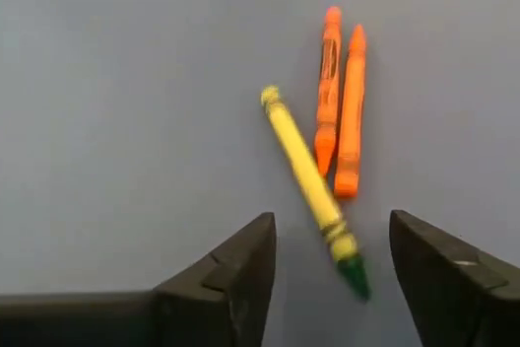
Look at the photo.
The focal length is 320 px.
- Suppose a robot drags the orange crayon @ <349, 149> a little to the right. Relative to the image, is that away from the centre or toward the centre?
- away from the centre
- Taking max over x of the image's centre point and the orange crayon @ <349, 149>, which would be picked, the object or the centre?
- the object
